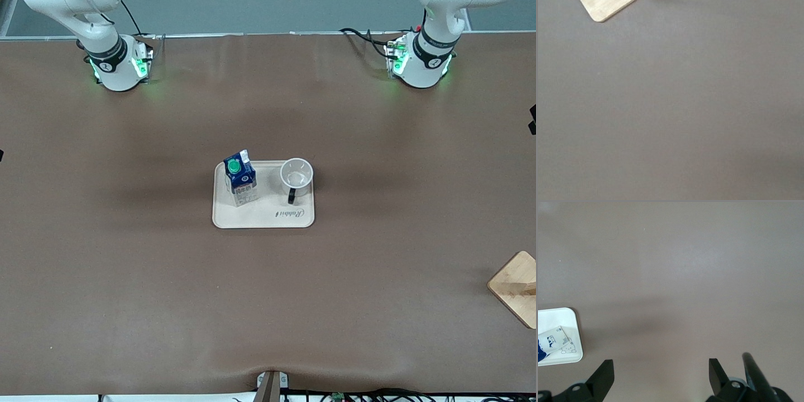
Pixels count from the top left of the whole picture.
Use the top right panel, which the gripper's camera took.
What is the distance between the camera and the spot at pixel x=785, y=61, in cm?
61.1 centimeters
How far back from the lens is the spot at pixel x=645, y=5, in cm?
63.8 centimeters
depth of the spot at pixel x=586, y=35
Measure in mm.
660 millimeters
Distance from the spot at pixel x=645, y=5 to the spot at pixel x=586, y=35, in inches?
4.8 inches
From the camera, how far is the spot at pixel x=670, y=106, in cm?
65.1 centimeters
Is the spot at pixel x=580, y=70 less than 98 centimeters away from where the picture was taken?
yes
